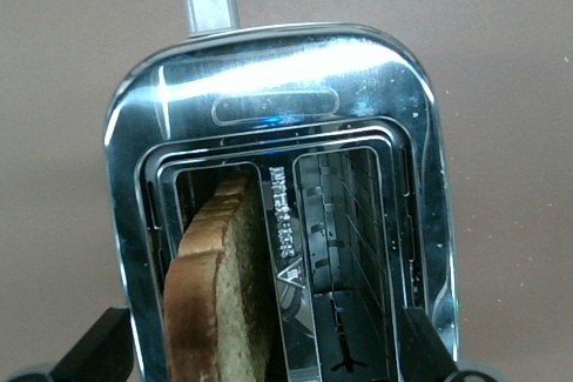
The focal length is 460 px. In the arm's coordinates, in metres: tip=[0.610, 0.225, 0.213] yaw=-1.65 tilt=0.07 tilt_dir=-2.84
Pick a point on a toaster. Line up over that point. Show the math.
Toaster: pixel (322, 109)
Going straight down, the gripper lands at: (270, 268)
Offset right in the image ≈ 0.024 m
Offset up in the image ≈ 0.071 m
Image right, in the arm's axes = (cos(yaw), sin(yaw)) = (cos(-1.65), sin(-1.65)) = (-0.079, -0.997)
Image up, in the arm's axes = (-sin(yaw), cos(yaw)) = (0.997, -0.079)
Move = offset right × image right + offset up × image up = 0.024 × (-0.079, -0.997) + 0.071 × (0.997, -0.079) = (0.069, -0.030) m
New position = tip + move = (0.610, 0.225) + (0.069, -0.030) = (0.679, 0.195) m
Length of the move = √(0.069² + (-0.030)²) = 0.075 m
Lined up before moving (within 0.02 m)? 0.075 ≥ 0.02, so no
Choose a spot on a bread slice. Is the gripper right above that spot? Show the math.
Bread slice: pixel (220, 313)
Going straight down, the gripper lands at: (270, 268)
Offset right in the image ≈ -0.018 m
Offset up in the image ≈ -0.001 m
Image right, in the arm's axes = (cos(yaw), sin(yaw)) = (cos(-1.65), sin(-1.65)) = (-0.079, -0.997)
Image up, in the arm's axes = (-sin(yaw), cos(yaw)) = (0.997, -0.079)
Move = offset right × image right + offset up × image up = -0.018 × (-0.079, -0.997) + (-0.001) × (0.997, -0.079) = (0.000, 0.018) m
New position = tip + move = (0.610, 0.225) + (0.000, 0.018) = (0.610, 0.243) m
Length of the move = √(0.000² + 0.018²) = 0.018 m
Lined up (within 0.02 m)? 0.018 < 0.02, so yes
